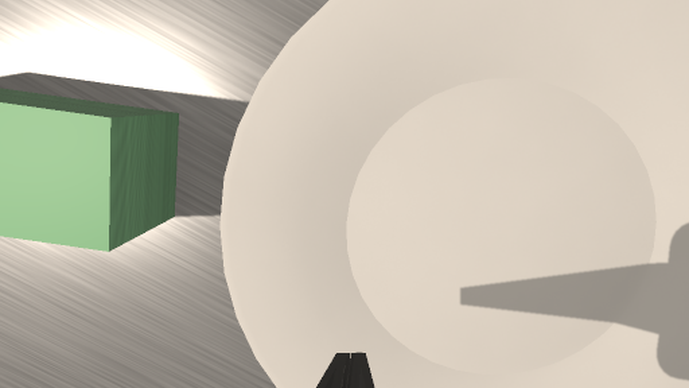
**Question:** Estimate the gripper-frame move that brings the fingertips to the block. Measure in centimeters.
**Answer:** 7.8 cm to the left, then 5.4 cm up, then 1.3 cm forward

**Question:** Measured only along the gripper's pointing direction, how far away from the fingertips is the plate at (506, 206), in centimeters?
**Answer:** 5.0 cm

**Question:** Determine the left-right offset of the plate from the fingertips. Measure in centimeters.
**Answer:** 5.4 cm to the right

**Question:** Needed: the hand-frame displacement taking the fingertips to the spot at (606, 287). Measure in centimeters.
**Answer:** 9.3 cm to the right, then 0.5 cm up, then 5.0 cm forward

